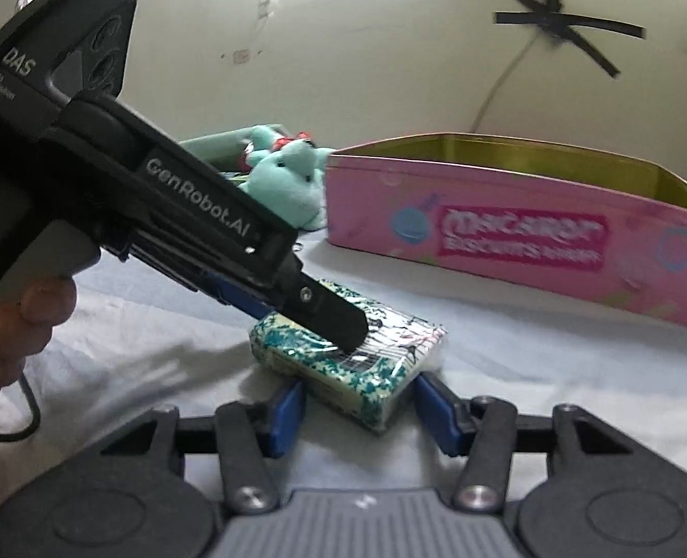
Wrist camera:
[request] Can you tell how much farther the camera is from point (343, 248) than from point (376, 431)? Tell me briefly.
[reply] Close to 0.166 m.
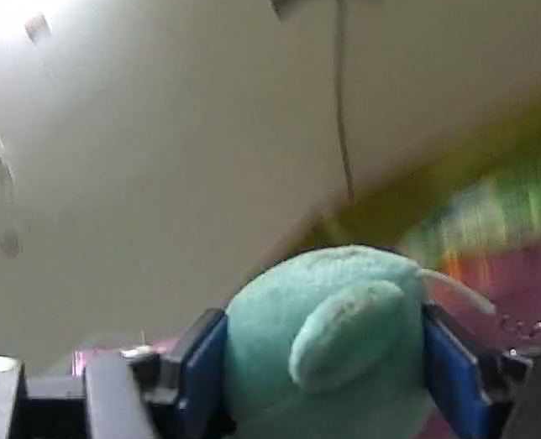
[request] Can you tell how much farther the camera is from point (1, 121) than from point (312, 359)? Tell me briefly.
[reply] Close to 0.551 m.
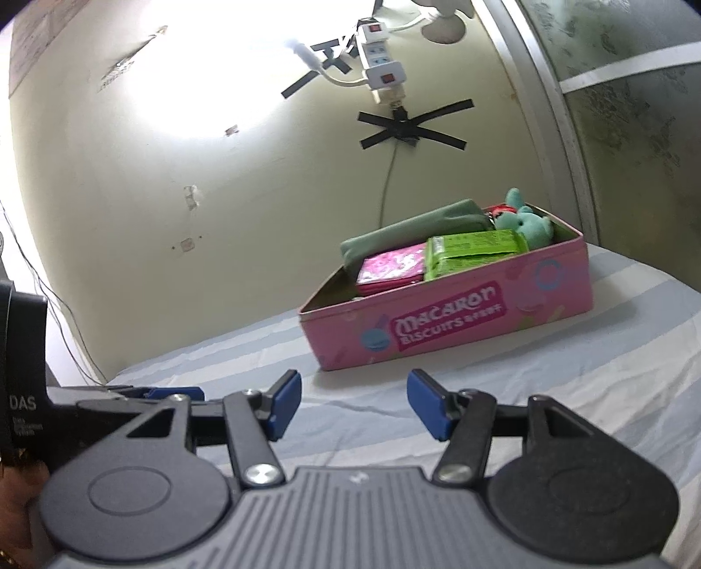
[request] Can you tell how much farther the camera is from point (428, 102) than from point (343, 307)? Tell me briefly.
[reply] Close to 0.212 m.
